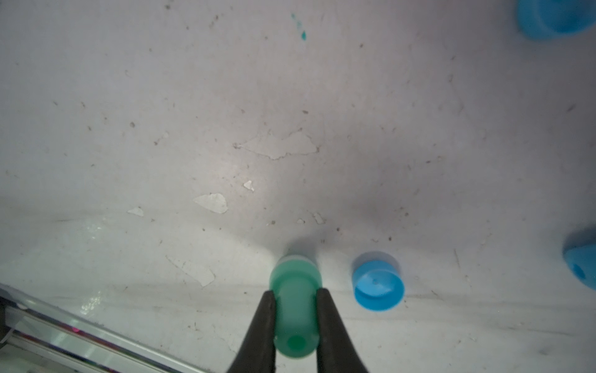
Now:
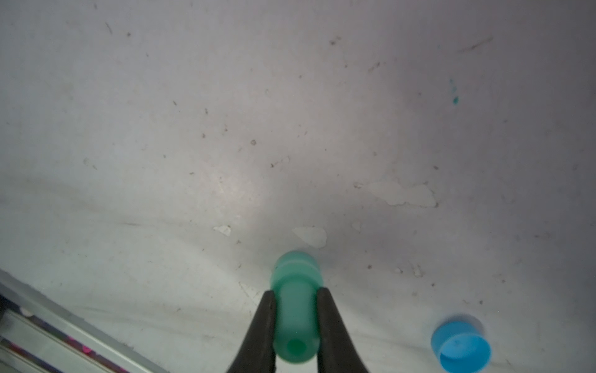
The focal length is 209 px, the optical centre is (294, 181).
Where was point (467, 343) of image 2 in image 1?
[384, 280]
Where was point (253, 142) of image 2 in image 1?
[132, 124]
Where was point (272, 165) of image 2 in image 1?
[155, 143]
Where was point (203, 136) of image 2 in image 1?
[89, 129]
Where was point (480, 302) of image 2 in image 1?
[390, 238]
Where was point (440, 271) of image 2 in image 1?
[341, 215]
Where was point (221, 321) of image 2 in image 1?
[164, 293]
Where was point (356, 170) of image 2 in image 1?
[231, 131]
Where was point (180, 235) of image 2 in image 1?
[103, 223]
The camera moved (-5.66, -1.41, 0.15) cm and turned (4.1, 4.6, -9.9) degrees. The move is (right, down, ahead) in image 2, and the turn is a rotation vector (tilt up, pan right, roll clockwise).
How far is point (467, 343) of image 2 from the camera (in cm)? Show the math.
In image 1: (384, 280)
Lens distortion: small, but non-square pixels can throw off triangulation
Depth by eye ≈ 10.1 cm
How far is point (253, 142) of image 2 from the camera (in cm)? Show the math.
In image 1: (132, 124)
Lens distortion: small
With the camera's turn undone = (132, 124) rotated by (-4.1, -4.6, 9.9) degrees = (119, 107)
Disparity in x = 119 - 253 = -134 px
Pixels from centre = 119 - 294 = -175 px
Depth = (focal length × move right - pixels from centre × move ahead) / disparity = (209 × (-5.66) - (-175) × 0.15) / (-134) = (-1182.94 - (-26.25)) / (-134) = -1156.69 / (-134) = 8.6 cm
